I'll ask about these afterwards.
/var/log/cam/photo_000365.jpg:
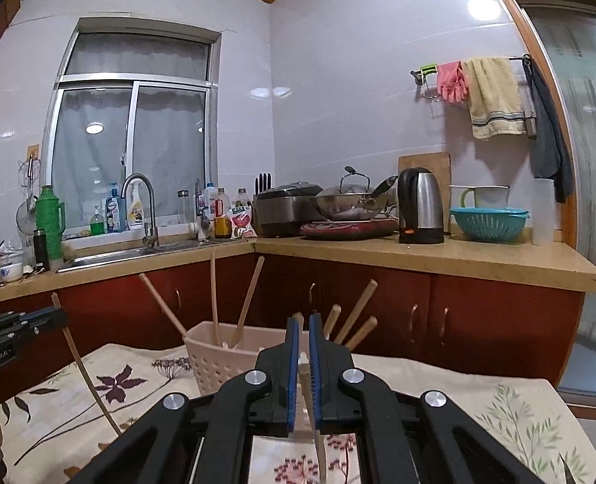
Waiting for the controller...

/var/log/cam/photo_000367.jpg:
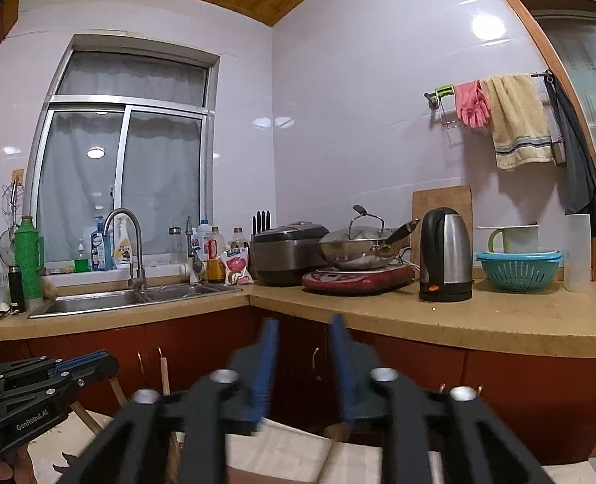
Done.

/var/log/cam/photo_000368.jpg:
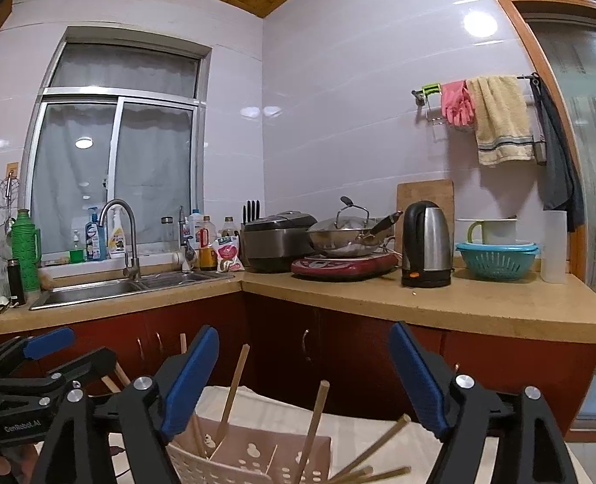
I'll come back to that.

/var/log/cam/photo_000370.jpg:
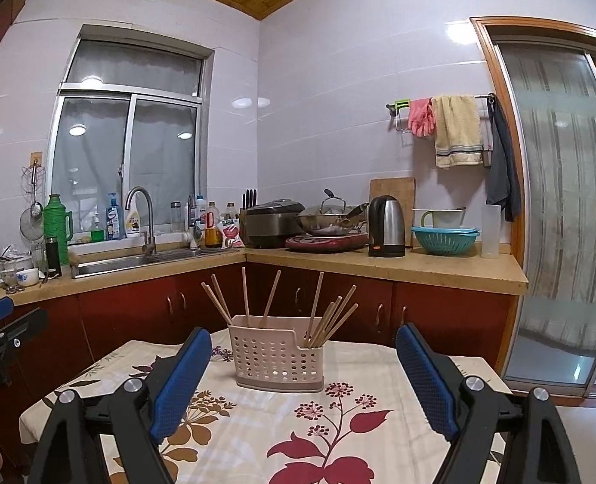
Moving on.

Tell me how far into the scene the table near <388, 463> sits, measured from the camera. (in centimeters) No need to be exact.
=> approx. 26cm
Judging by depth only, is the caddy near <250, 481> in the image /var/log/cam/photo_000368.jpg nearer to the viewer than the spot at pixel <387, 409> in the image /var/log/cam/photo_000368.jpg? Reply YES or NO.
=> YES
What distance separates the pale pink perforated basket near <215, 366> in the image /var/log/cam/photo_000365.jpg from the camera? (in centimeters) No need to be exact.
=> approx. 30cm
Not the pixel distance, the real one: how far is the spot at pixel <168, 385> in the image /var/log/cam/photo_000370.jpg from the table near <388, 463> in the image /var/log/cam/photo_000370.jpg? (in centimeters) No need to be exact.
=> approx. 38cm
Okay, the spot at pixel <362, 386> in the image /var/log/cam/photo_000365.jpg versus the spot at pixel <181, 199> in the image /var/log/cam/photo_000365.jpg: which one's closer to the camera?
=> the spot at pixel <362, 386> in the image /var/log/cam/photo_000365.jpg
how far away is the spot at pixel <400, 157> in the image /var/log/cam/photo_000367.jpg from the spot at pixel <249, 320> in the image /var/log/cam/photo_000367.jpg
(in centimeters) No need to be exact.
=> approx. 92cm
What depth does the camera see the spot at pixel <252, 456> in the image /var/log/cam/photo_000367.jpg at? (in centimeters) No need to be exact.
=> approx. 34cm
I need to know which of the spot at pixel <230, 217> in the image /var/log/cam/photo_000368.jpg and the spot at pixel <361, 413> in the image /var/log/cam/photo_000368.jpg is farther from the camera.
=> the spot at pixel <230, 217> in the image /var/log/cam/photo_000368.jpg
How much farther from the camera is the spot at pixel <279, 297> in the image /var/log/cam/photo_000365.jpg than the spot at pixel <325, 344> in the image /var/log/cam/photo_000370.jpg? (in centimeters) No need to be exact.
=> 29cm
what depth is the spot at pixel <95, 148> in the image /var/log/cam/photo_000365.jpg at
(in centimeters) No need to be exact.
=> approx. 119cm
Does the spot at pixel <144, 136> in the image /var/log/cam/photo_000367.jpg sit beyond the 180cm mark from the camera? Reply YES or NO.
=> NO
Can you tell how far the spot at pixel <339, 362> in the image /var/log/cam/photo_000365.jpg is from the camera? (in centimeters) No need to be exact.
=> approx. 8cm
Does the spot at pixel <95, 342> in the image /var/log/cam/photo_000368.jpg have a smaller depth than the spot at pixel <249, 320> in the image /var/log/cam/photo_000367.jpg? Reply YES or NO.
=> YES
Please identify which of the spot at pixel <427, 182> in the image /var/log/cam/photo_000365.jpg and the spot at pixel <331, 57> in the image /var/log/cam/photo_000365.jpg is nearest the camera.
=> the spot at pixel <427, 182> in the image /var/log/cam/photo_000365.jpg
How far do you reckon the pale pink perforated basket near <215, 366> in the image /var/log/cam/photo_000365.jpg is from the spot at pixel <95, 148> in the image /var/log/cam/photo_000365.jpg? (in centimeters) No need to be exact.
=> approx. 163cm
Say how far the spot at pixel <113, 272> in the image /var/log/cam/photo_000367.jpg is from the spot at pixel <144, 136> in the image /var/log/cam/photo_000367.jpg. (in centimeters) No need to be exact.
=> approx. 87cm
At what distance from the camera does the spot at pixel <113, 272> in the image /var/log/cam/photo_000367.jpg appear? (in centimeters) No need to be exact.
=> approx. 105cm
